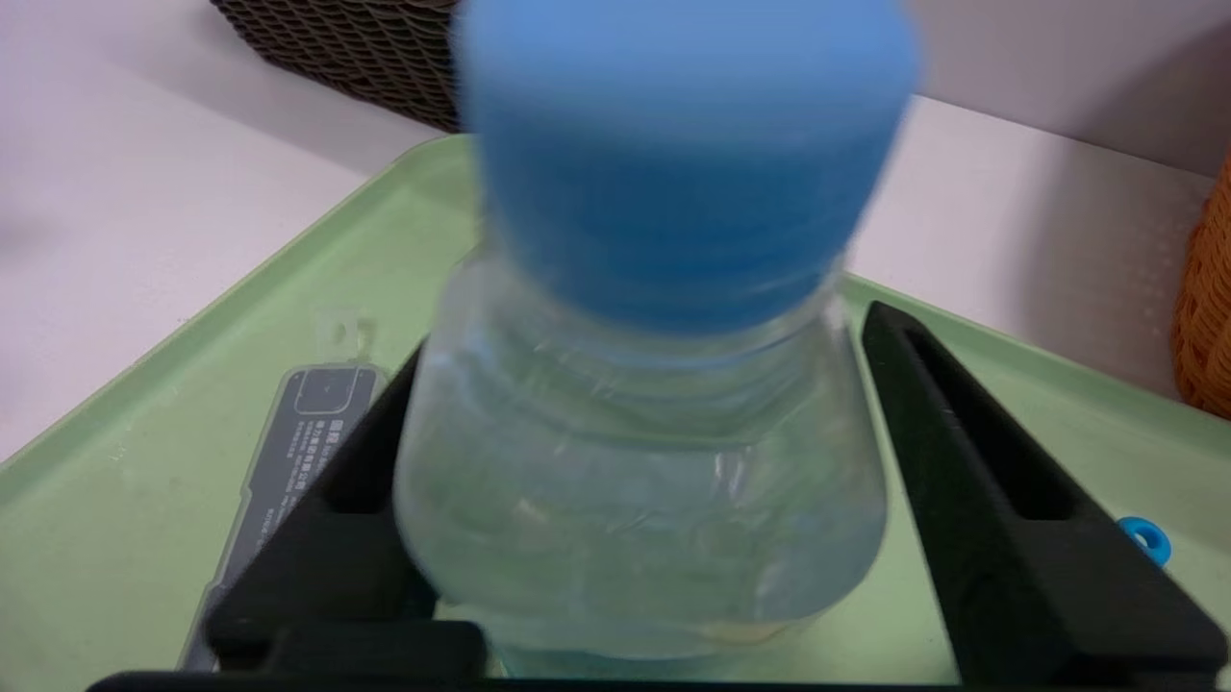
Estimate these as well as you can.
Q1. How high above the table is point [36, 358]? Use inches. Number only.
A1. 0.0

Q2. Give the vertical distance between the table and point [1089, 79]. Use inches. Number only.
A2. 1.2

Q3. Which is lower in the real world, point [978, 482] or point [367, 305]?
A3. point [367, 305]

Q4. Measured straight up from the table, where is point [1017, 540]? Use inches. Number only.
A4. 5.0

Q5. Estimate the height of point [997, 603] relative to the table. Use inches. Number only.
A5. 4.8

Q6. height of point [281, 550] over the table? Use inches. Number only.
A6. 5.1

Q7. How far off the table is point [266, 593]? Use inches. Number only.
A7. 5.2

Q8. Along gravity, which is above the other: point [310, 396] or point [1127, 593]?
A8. point [1127, 593]

